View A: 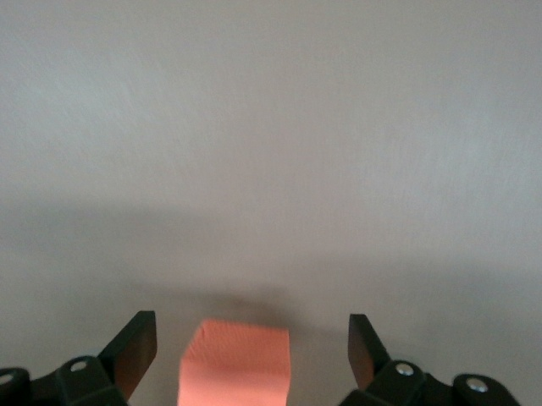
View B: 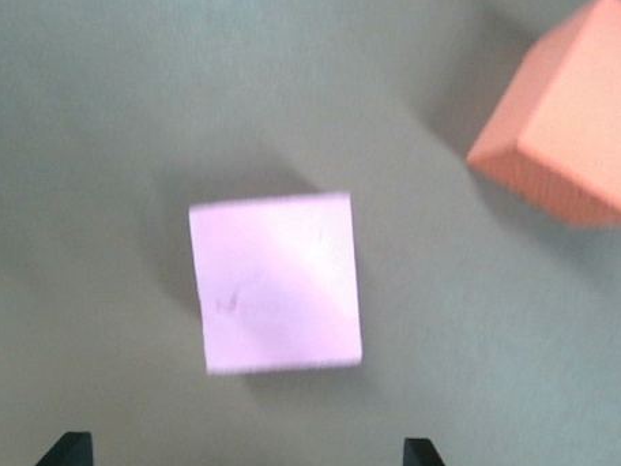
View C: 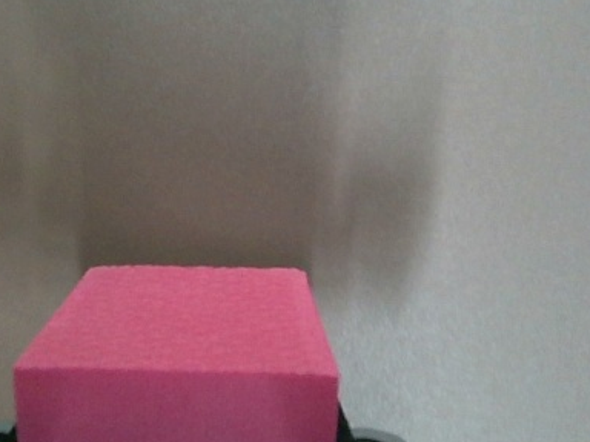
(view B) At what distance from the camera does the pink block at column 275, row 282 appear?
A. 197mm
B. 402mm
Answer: A.
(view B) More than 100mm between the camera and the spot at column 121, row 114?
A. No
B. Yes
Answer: B.
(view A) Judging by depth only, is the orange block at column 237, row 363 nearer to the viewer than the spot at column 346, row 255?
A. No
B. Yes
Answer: B.
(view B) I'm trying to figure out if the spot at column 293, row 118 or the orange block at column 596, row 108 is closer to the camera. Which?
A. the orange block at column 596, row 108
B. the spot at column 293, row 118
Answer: A.
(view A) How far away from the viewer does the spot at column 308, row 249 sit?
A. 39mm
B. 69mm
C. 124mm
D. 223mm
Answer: D.
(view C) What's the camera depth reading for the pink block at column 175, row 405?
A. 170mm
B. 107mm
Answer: B.
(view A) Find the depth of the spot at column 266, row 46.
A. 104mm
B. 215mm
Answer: B.
